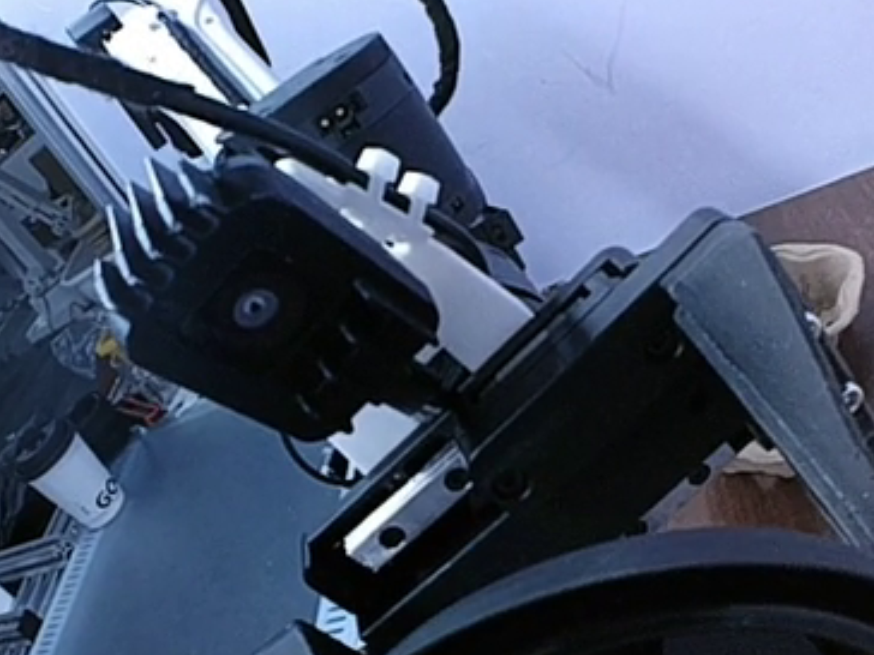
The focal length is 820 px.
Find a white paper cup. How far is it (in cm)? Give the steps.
Position in the image: (78, 483)
Edge pixels: (63, 510), (103, 465)
Span in pixels = sqrt((103 - 63)^2 + (510 - 465)^2) = 60 px
Real span ≈ 6.9 cm
Distance = focal length * real span / span in pixels = 820 * 6.9 / 60 = 94.3 cm
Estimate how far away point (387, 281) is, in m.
0.131
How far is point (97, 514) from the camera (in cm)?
90.1
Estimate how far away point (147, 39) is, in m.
0.377
